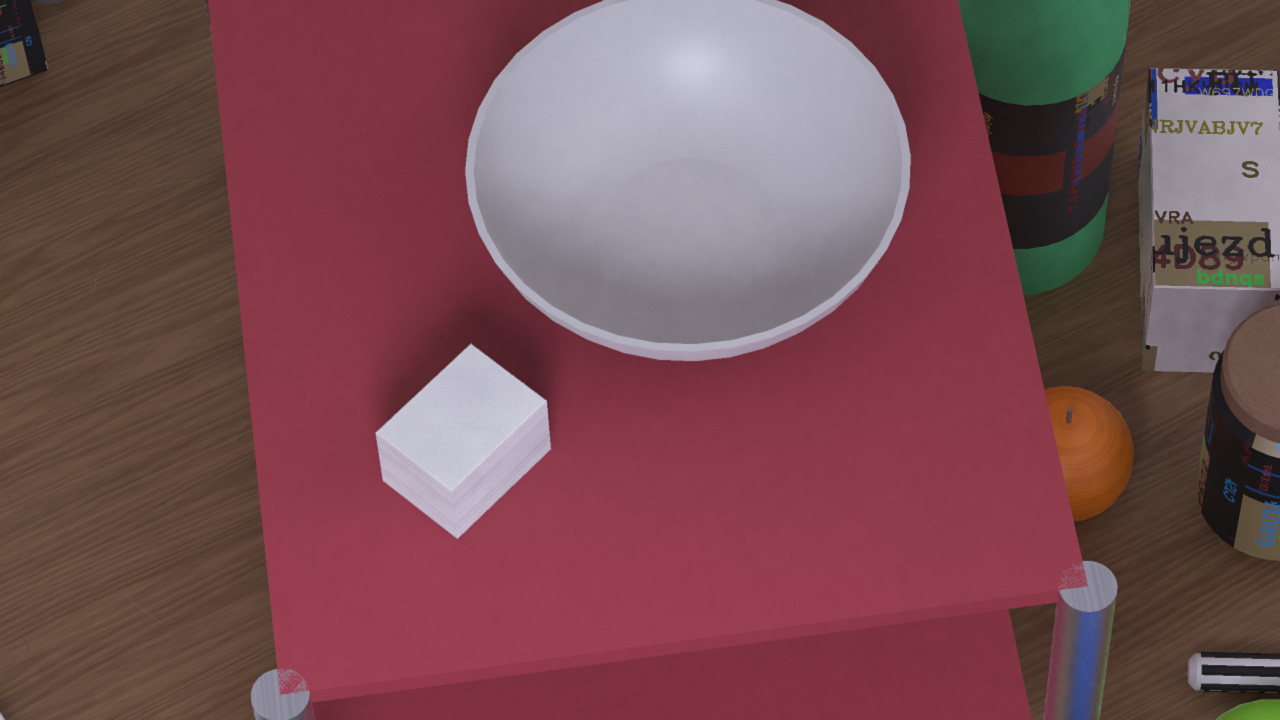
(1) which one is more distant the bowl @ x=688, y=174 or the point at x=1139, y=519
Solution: The point at x=1139, y=519.
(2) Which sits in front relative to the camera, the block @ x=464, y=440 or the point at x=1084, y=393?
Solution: The block @ x=464, y=440.
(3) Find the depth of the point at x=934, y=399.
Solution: 5.0 feet.
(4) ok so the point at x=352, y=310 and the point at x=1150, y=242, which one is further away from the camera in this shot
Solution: The point at x=1150, y=242.
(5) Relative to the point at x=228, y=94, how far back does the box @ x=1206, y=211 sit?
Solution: 1.2 feet.
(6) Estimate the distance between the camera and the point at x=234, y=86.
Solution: 5.3 feet.
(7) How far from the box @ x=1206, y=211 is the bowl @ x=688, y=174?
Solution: 1.5 feet.
